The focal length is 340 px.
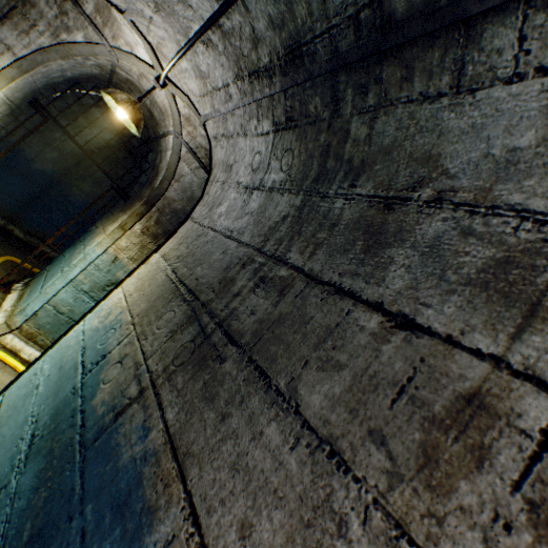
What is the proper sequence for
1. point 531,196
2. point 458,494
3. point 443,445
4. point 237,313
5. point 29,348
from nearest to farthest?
1. point 458,494
2. point 443,445
3. point 531,196
4. point 237,313
5. point 29,348

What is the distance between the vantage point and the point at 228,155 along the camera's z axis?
2292 millimetres

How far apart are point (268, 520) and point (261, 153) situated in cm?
167

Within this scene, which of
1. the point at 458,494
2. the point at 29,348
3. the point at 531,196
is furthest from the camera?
the point at 29,348

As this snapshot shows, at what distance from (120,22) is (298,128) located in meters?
2.36

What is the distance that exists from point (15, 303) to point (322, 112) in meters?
4.58

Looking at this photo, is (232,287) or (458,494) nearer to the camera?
(458,494)

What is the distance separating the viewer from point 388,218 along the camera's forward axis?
3.41ft

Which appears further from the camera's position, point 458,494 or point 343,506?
point 343,506

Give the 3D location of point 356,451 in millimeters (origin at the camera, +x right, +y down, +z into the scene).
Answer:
(163, 356, 713)

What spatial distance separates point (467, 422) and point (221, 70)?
2.29 meters

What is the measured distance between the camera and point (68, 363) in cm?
186

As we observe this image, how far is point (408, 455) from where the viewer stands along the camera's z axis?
0.66m

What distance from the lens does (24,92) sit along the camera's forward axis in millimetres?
3583

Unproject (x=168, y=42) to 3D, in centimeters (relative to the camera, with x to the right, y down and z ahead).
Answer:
(-78, -172, 235)

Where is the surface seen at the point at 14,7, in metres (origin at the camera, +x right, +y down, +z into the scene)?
(-2.40, -2.46, 2.83)

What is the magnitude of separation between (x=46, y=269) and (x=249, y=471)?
4.98m

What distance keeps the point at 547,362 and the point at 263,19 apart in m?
1.72

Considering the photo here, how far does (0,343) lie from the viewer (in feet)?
11.6

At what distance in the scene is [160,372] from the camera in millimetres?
1292

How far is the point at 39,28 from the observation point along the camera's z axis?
295cm

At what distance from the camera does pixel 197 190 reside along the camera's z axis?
402 centimetres

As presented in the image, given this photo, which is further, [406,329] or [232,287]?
[232,287]
